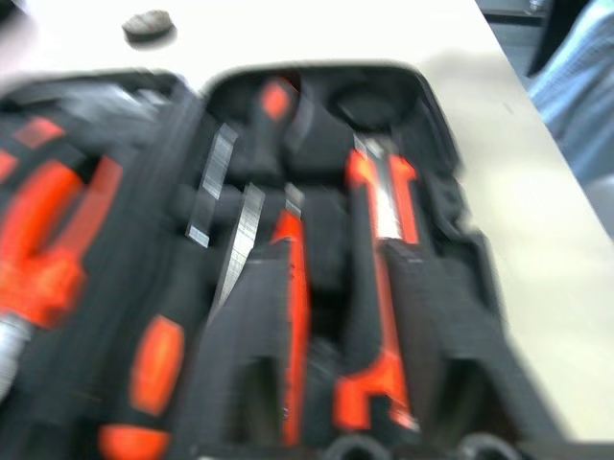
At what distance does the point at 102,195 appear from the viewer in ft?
0.585

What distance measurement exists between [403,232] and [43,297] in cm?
14.1

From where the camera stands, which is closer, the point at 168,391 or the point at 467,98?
the point at 168,391

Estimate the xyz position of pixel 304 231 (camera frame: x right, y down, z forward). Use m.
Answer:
(-0.001, 0.000, 0.162)

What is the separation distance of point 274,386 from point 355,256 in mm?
92

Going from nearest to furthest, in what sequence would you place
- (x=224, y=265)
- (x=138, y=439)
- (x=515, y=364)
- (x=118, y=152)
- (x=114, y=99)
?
(x=515, y=364), (x=138, y=439), (x=224, y=265), (x=118, y=152), (x=114, y=99)

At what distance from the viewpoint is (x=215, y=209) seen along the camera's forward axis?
0.175m

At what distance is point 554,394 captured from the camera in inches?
5.33

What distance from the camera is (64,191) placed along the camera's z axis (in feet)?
0.605

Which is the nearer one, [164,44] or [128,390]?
[128,390]

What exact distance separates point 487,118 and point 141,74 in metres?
0.227

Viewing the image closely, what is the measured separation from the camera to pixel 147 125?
0.214m

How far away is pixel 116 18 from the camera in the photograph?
0.389 meters

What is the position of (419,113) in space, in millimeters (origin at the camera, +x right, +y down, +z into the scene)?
(63, -67, 212)

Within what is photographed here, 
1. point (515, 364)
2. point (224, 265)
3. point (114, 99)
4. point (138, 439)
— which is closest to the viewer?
point (515, 364)

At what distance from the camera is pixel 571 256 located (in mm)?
171

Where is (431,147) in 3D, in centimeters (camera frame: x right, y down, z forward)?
(6.2, -4.2, 18.9)

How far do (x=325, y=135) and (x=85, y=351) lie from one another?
0.480 feet

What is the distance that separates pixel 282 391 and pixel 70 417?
0.293ft

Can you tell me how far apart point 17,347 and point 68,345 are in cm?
2.1

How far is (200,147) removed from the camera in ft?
0.673

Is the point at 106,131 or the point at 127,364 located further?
the point at 106,131

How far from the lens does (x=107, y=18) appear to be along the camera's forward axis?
0.391 meters
